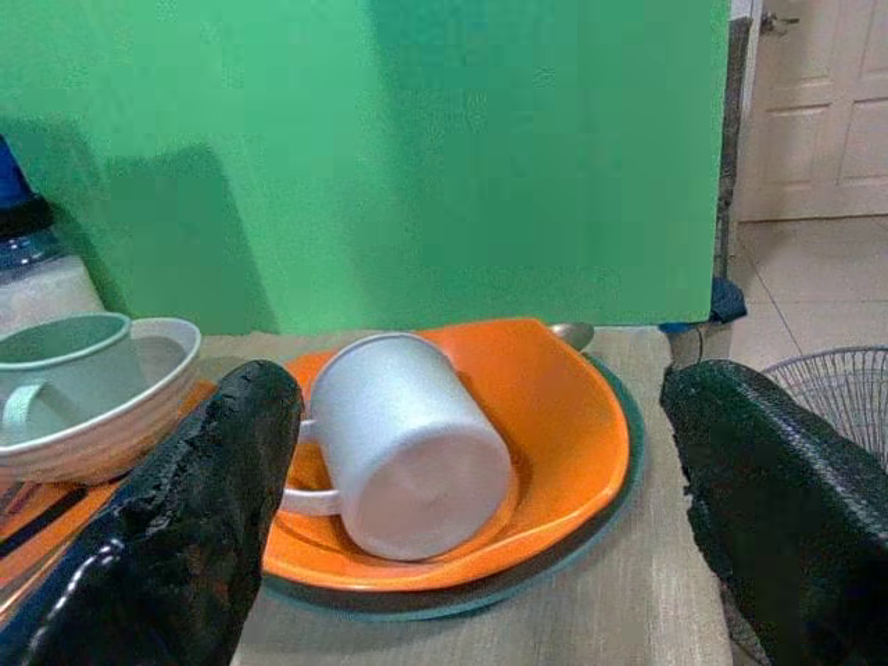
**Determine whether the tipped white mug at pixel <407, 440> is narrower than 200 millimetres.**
yes

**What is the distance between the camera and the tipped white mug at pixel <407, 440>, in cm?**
23 centimetres

